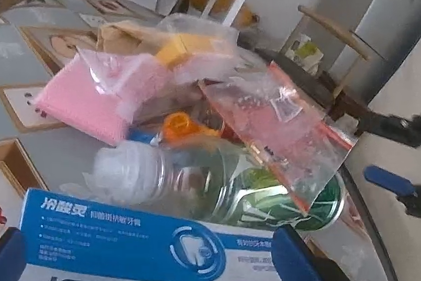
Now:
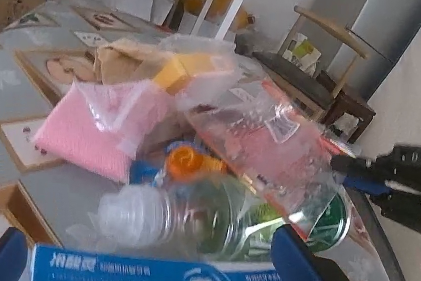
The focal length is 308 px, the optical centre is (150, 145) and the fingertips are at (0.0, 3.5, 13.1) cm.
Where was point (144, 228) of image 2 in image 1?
[137, 183]
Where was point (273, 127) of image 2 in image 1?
[277, 107]
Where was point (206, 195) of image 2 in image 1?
[201, 159]
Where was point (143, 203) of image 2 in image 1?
[138, 157]
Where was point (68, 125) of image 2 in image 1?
[69, 88]
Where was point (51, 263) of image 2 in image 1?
[41, 206]
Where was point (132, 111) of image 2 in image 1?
[131, 78]
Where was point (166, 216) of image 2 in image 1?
[160, 172]
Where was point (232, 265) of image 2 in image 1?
[224, 228]
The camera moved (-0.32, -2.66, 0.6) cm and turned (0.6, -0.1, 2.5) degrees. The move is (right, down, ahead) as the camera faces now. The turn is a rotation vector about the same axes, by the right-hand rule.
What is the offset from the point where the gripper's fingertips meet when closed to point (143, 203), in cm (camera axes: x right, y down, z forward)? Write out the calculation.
In image 1: (138, 157)
Lens distortion: small
Without the rotation = (138, 157) rotated by (-0.6, 0.1, -2.5) degrees = (139, 161)
Shift in y = 161 - 203 = -42 px
Pixels from centre = 161 - 145 = 16 px
Depth = (focal length * move down - pixels from centre * move ahead) / shift = (308 * (-2.66) - 16 * 0.6) / (-42) = (-819.28 - 9.6) / (-42) = -828.88 / (-42) = 19.7 cm
Right of the camera = (x - centre x) * depth / focal length = (143 - 150) * 19.7 / 308 = -0.4 cm
Down from the camera = (y - centre y) * depth / focal length = (203 - 145) * 19.7 / 308 = 3.7 cm
From the fingertips = (right, down, depth) - fingertips = (-0.4, 3.7, 19.7) - (0.0, 3.5, 13.1) = (-0.4, 0.2, 6.6) cm
Would closing now pinch that exact spot? no
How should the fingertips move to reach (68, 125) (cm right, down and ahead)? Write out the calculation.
In image 1: (69, 88)
Lens distortion: small
Without the rotation = (69, 88) rotated by (-0.6, 0.1, -2.5) degrees = (67, 95)
Shift in y = 95 - 125 = -30 px
Pixels from centre = 95 - 145 = -50 px
Depth = (focal length * move down - pixels from centre * move ahead) / shift = (308 * (-2.66) - (-50) * 0.6) / (-30) = (-819.28 - (-30)) / (-30) = -789.28 / (-30) = 26.3 cm
Right of the camera = (x - centre x) * depth / focal length = (68 - 150) * 26.3 / 308 = -7.0 cm
Down from the camera = (y - centre y) * depth / focal length = (125 - 145) * 26.3 / 308 = -1.7 cm
From the fingertips = (right, down, depth) - fingertips = (-7.0, -1.7, 26.3) - (0.0, 3.5, 13.1) = (-7.0, -5.2, 13.2) cm
Would closing now pinch that exact spot? no
